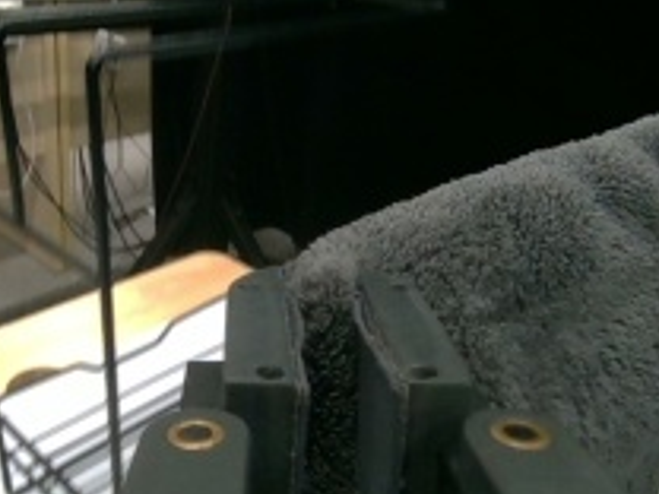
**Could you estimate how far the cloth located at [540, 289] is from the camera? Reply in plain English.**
Seen from the camera, the cloth located at [540, 289] lies at a depth of 14.6 centimetres.

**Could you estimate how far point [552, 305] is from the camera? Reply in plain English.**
Seen from the camera, point [552, 305] lies at a depth of 14.8 centimetres.

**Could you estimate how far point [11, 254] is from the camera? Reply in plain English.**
Seen from the camera, point [11, 254] lies at a depth of 173.7 centimetres.

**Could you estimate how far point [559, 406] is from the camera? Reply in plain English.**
Seen from the camera, point [559, 406] lies at a depth of 14.7 centimetres.

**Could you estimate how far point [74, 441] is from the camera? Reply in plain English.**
Seen from the camera, point [74, 441] lies at a depth of 39.9 centimetres.

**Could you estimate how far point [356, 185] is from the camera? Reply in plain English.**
Seen from the camera, point [356, 185] lies at a depth of 148.6 centimetres.

